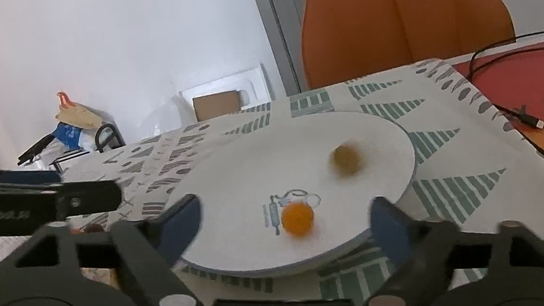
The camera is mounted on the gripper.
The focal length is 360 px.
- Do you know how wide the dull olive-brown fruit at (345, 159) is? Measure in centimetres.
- 2.8 cm
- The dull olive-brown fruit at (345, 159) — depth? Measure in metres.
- About 0.301 m.
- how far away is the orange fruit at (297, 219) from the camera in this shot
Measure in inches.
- 9.8 in from the camera.
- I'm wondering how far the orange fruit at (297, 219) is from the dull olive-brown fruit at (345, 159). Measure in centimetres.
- That's roughly 7.7 cm.
